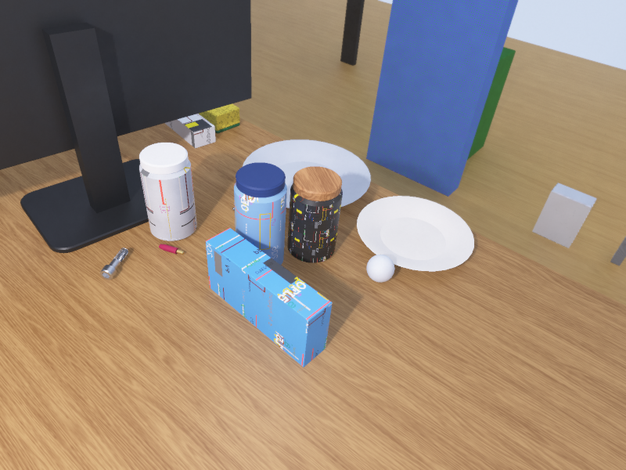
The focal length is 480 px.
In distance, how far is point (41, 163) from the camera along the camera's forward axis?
86.6cm

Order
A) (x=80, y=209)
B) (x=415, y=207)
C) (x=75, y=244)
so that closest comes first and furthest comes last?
(x=75, y=244) → (x=80, y=209) → (x=415, y=207)

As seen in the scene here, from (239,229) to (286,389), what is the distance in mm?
219

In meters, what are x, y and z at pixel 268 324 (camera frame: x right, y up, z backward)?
(-0.054, -0.109, -0.593)

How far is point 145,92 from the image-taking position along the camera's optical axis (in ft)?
2.403

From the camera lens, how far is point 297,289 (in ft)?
1.832

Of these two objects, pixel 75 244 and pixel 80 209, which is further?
pixel 80 209

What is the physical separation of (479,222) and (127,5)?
2036 millimetres

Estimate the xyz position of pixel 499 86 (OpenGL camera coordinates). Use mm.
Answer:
(1020, 811, -2651)

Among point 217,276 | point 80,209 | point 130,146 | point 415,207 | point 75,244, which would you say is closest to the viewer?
point 217,276

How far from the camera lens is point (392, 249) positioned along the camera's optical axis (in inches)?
29.56

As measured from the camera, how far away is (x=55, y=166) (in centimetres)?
86.1

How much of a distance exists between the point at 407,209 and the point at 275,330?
351 mm

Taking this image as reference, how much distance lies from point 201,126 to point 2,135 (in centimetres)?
36.9

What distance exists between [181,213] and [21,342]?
0.837 feet

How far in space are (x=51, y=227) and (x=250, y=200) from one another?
33.3 cm

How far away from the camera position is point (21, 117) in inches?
24.95

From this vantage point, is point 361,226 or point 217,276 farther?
point 361,226

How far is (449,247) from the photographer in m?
0.760

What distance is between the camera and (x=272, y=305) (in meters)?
0.564

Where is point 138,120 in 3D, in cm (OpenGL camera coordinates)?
(-27.0, 17.7, -74.8)

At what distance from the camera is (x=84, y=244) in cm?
70.4
